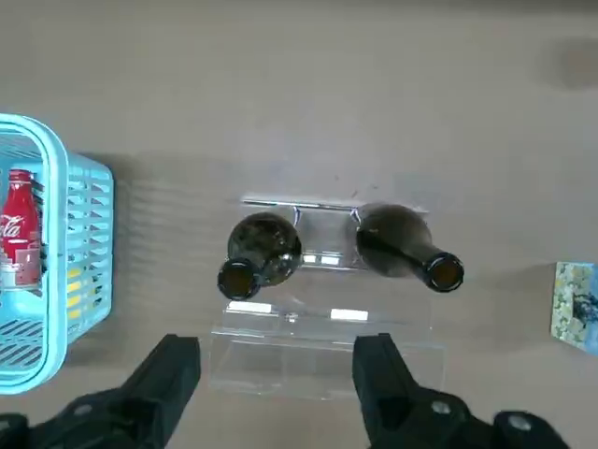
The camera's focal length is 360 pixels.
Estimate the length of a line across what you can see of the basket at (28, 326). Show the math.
Actual size ≈ 27.4 cm
Edges: (56, 137), (56, 371)
Apparent size = 371 − 137 = 234 px
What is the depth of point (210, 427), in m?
0.597
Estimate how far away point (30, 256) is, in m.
0.552
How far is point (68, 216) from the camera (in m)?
0.458
